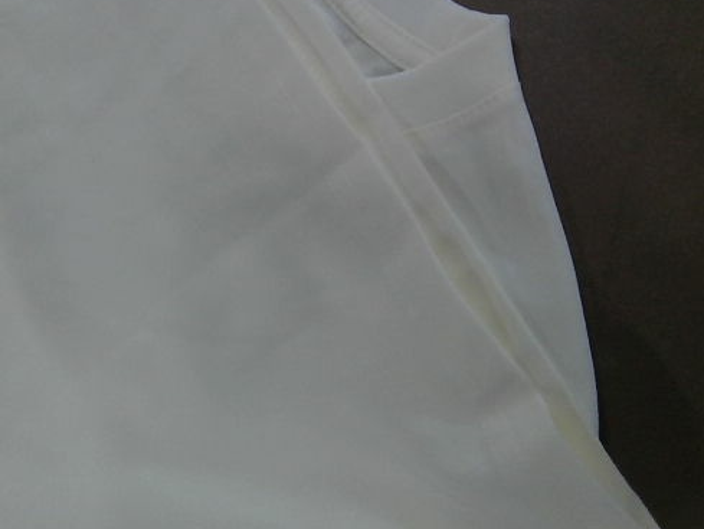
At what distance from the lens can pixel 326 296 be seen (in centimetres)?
23.1

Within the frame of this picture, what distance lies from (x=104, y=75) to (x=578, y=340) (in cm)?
20.8

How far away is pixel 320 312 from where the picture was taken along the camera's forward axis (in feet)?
0.759

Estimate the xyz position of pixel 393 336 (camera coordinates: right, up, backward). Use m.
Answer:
(0.014, -0.024, -0.222)

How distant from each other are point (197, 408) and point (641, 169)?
0.171m

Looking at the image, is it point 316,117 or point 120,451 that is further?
point 120,451

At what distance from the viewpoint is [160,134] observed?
25.8 centimetres

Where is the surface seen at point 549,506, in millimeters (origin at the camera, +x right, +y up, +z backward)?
(58, -72, -204)

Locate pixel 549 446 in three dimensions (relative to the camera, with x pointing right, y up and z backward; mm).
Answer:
(59, -54, -205)

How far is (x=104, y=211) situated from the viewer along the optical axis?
26.5 cm

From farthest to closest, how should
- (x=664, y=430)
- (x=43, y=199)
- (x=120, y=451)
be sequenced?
(x=43, y=199)
(x=120, y=451)
(x=664, y=430)

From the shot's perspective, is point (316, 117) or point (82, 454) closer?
point (316, 117)

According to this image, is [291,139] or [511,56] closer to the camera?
[511,56]

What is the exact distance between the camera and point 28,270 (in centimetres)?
27.8

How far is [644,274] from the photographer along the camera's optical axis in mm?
199

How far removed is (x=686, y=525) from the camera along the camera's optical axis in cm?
19.3

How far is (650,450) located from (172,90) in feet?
0.677

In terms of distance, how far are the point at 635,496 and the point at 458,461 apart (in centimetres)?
5.1

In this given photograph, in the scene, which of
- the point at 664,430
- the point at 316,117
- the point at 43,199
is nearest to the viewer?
the point at 664,430

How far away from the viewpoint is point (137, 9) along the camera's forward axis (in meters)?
0.264

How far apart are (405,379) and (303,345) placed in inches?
1.49

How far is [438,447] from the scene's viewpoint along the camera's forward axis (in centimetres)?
21.5

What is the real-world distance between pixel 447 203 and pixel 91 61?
6.44 inches
